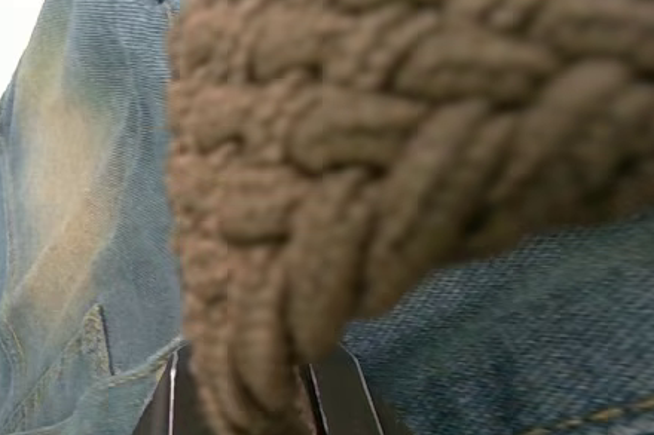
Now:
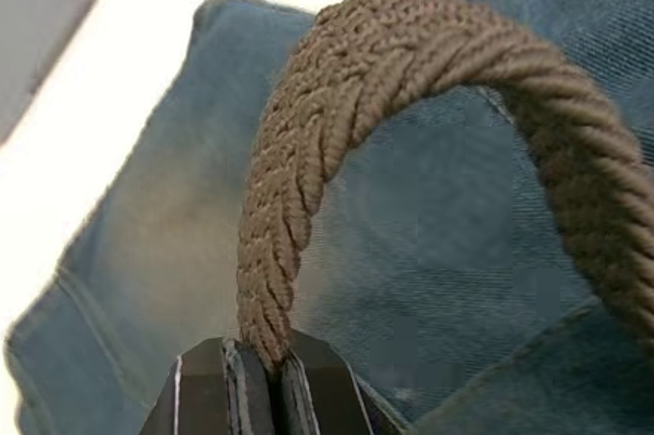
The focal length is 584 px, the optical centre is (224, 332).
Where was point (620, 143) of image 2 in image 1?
moved
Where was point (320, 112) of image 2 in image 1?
moved
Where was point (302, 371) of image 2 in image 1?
on the gripper
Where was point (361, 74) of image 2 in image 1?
moved
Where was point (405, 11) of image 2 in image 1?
moved
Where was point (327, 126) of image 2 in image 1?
moved
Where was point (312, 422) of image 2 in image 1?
on the gripper
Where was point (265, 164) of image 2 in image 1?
moved
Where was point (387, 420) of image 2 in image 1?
on the gripper
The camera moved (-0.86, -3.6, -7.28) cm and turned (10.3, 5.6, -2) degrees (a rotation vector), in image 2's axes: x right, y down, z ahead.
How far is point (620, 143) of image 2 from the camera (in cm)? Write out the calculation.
In image 1: it moved, so can't triangulate
Depth ≈ 7.3 cm
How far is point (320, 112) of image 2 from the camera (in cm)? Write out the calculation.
In image 1: it moved, so can't triangulate
Depth ≈ 7.0 cm
